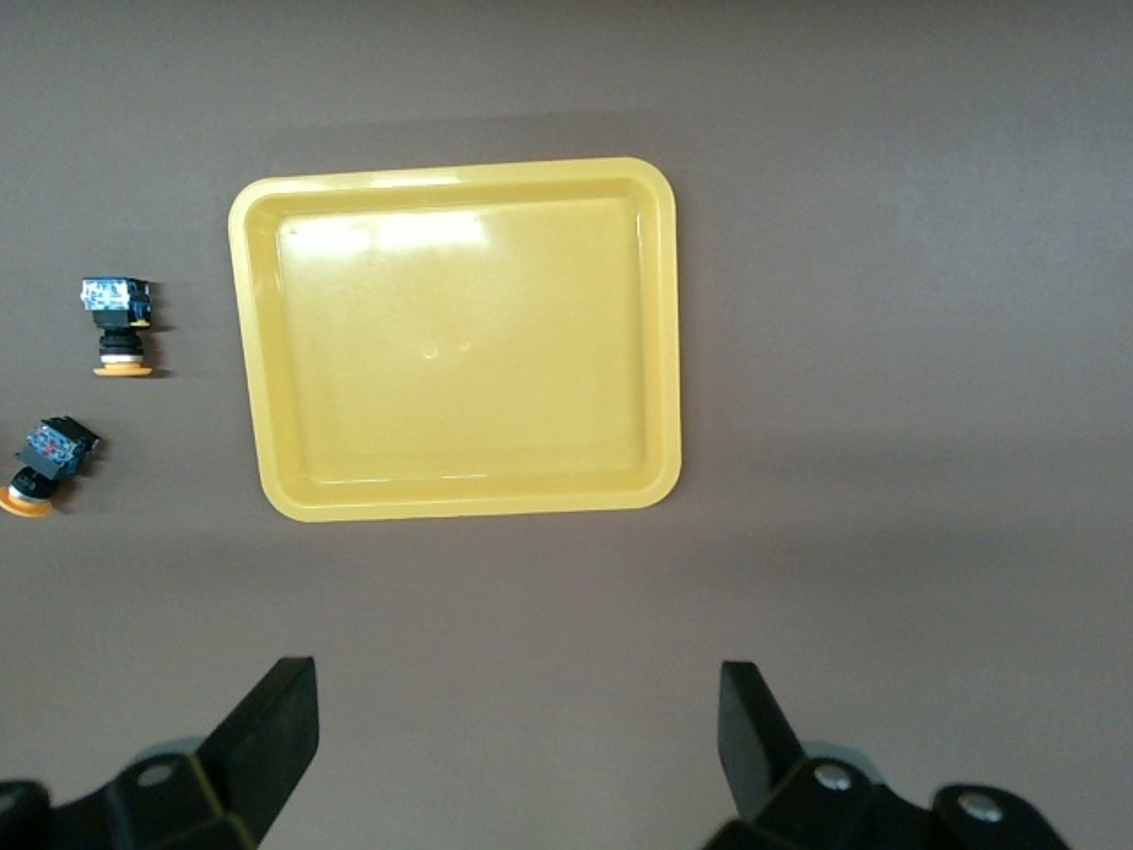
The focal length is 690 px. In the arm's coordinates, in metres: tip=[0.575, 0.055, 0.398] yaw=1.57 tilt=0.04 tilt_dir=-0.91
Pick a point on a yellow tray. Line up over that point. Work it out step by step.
Yellow tray: pixel (457, 332)
Where the gripper would land: (568, 432)
Gap right in the image ~ -0.087 m
Gap up in the image ~ 0.081 m
Image right, in the arm's axes = (cos(yaw), sin(yaw)) = (cos(1.57), sin(1.57)) = (0.001, 1.000)
Image up, in the arm's axes = (-sin(yaw), cos(yaw)) = (-1.000, 0.001)
Move = gap right * image right + gap up * image up = -0.087 * (0.001, 1.000) + 0.081 * (-1.000, 0.001) = (-0.081, -0.087) m
Target = tip + move = (0.575, 0.055) + (-0.081, -0.087) = (0.494, -0.032) m
Length of the move = sqrt((-0.081)**2 + (-0.087)**2) = 0.119 m
Lined up already (within 0.02 m)? 0.119 >= 0.02, so no
